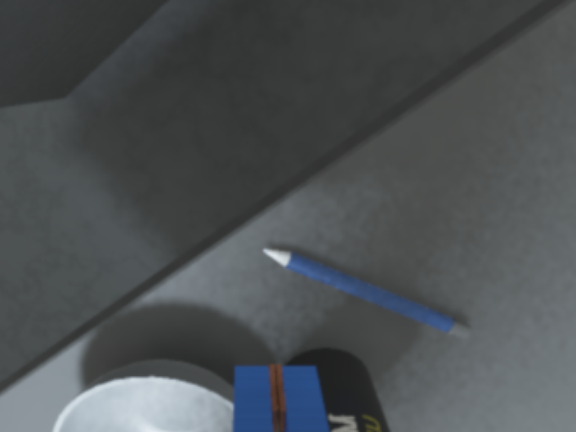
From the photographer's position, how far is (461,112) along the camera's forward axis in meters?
0.23

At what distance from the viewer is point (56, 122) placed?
105.6 centimetres

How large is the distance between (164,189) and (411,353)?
98.1cm

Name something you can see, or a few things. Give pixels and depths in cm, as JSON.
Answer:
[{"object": "pen", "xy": [370, 292], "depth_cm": 24.8}, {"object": "bowl", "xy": [141, 427], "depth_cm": 28.0}]

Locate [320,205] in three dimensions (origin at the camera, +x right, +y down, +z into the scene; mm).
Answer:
(17, -5, 238)

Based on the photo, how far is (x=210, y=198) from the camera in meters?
1.16

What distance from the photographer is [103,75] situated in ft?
3.38

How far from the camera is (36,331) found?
1.26 m

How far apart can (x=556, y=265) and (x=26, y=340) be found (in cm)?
152.2

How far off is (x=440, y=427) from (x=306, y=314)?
14.6 centimetres

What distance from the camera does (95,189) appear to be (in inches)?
44.18

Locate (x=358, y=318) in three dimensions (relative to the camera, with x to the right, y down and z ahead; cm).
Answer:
(4.5, 6.8, 26.5)

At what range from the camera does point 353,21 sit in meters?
1.04

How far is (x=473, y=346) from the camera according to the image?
27.8 cm
